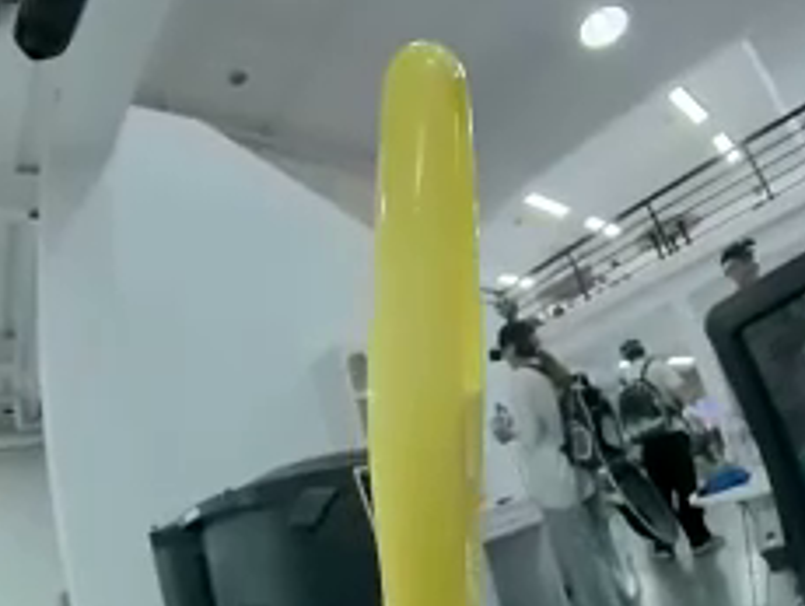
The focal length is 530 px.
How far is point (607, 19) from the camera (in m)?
4.478
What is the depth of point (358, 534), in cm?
135.3
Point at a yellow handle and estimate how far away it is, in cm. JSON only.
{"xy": [421, 239], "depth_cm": 8.1}
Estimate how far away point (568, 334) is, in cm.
623.8
